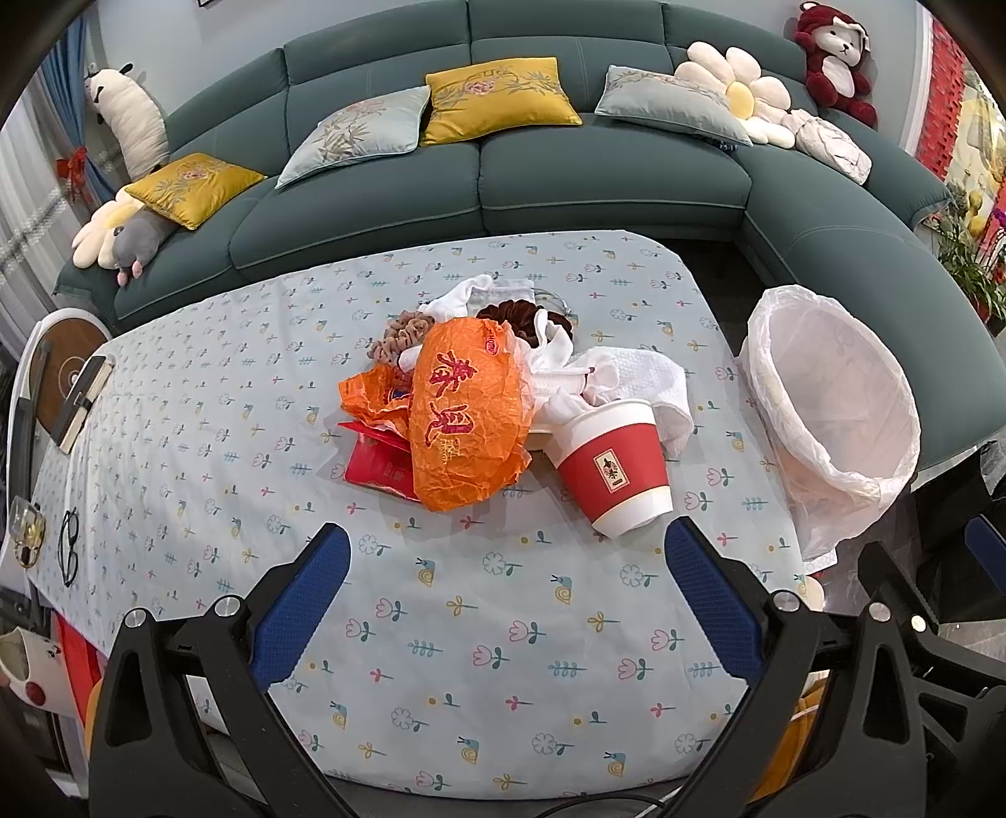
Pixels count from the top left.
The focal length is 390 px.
**Question:** Before the grasp: does the crinkled orange bag at (473, 401) fit within a 0.05 metres grip aperture?
A: Yes B: No
**Answer:** B: No

**Question:** checking depth order, the crinkled orange bag at (473, 401) or the red packet nearer the camera?
A: the red packet B: the crinkled orange bag
**Answer:** B: the crinkled orange bag

**Question:** Can you estimate how far the paper cup at (605, 455) is from the red packet at (382, 458)?
A: 0.092 metres B: 0.328 metres C: 0.618 metres D: 0.174 metres
**Answer:** D: 0.174 metres

**Question:** How far into the scene is the paper cup at (605, 455), counting from the camera?
A: 0.449 metres B: 0.253 metres
**Answer:** B: 0.253 metres

